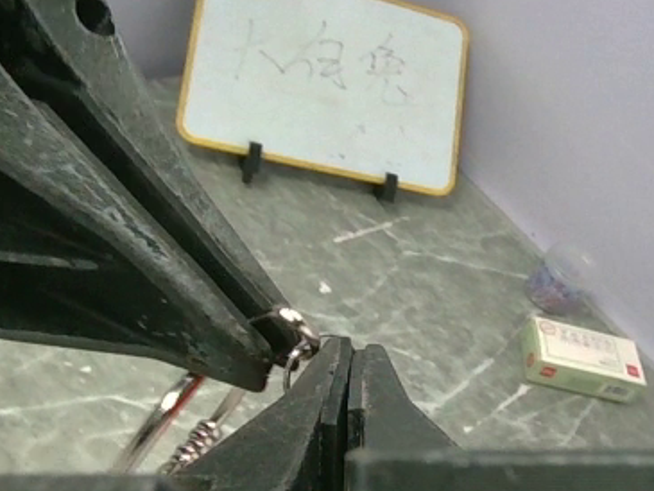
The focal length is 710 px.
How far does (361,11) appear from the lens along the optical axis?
2.536ft

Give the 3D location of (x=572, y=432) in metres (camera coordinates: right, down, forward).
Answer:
(0.223, 0.170, 0.619)

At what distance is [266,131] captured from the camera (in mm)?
721

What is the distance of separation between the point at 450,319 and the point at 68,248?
0.55m

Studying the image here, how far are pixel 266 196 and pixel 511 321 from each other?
0.910 feet

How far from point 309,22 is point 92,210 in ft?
2.16

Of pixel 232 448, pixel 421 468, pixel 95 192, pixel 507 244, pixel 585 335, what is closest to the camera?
pixel 421 468

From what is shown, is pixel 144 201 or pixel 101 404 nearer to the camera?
pixel 144 201

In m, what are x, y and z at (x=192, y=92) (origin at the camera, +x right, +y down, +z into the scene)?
(-0.130, -0.150, 0.708)

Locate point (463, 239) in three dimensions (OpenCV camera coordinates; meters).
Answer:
(0.150, -0.007, 0.766)

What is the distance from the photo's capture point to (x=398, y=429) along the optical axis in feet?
0.30

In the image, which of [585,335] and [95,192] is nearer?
[95,192]

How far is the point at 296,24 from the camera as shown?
2.460 ft

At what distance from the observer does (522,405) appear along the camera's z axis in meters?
0.62

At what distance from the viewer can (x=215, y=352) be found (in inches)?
5.86

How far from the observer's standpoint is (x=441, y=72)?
0.79 meters

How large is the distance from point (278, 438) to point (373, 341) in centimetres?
54.1

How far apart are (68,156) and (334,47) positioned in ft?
2.14

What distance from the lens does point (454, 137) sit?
78.1cm

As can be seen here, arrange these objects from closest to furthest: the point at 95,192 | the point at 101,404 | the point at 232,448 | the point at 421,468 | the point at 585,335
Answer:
the point at 421,468 < the point at 232,448 < the point at 95,192 < the point at 101,404 < the point at 585,335

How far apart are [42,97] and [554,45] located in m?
0.69

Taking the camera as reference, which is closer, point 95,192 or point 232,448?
point 232,448

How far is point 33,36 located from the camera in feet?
0.47
